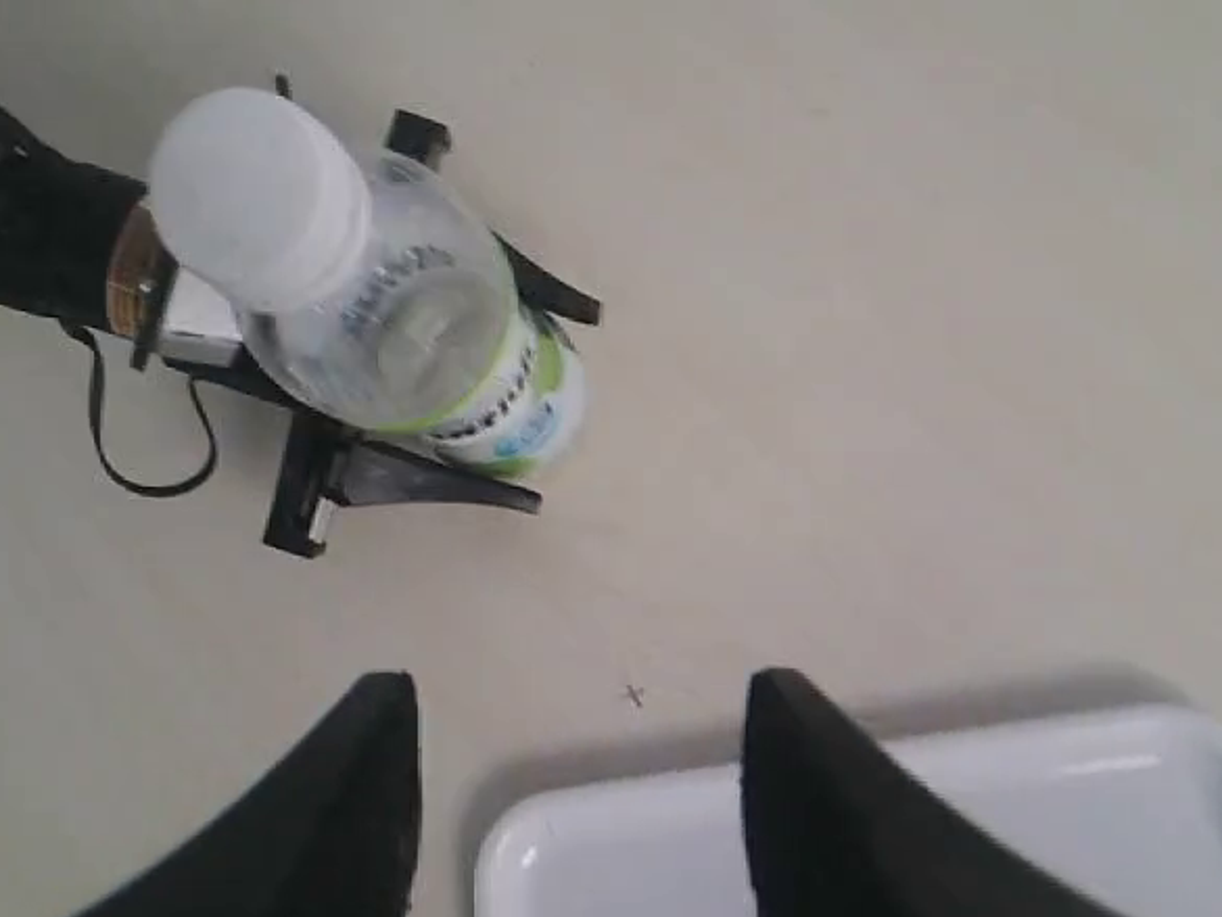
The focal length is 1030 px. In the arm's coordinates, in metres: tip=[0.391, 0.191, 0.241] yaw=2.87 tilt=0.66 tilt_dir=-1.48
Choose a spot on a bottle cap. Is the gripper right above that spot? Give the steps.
Bottle cap: pixel (257, 193)
Where the gripper would land: (759, 740)
Offset right in the image ≈ -0.077 m
Offset up in the image ≈ 0.104 m
Image right, in the arm's axes = (cos(yaw), sin(yaw)) = (cos(2.87), sin(2.87)) = (-0.963, 0.268)
Image up, in the arm's axes = (-sin(yaw), cos(yaw)) = (-0.268, -0.963)
Move = offset right * image right + offset up * image up = -0.077 * (-0.963, 0.268) + 0.104 * (-0.268, -0.963) = (0.046, -0.121) m
New position = tip + move = (0.391, 0.191) + (0.046, -0.121) = (0.437, 0.070) m
Length of the move = sqrt(0.046^2 + (-0.121)^2) = 0.129 m
Lined up (within 0.02 m)? 0.129 >= 0.02, so no
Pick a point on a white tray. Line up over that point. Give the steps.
White tray: pixel (629, 905)
Where the gripper would land: (759, 740)
Offset right in the image ≈ -0.047 m
Offset up in the image ≈ -0.056 m
Image right, in the arm's axes = (cos(yaw), sin(yaw)) = (cos(2.87), sin(2.87)) = (-0.963, 0.268)
Image up, in the arm's axes = (-sin(yaw), cos(yaw)) = (-0.268, -0.963)
Move = offset right * image right + offset up * image up = -0.047 * (-0.963, 0.268) + (-0.056) * (-0.268, -0.963) = (0.060, 0.041) m
New position = tip + move = (0.391, 0.191) + (0.060, 0.041) = (0.451, 0.232) m
Length of the move = sqrt(0.060^2 + 0.041^2) = 0.073 m
Already lined up (within 0.02 m)? 0.073 >= 0.02, so no
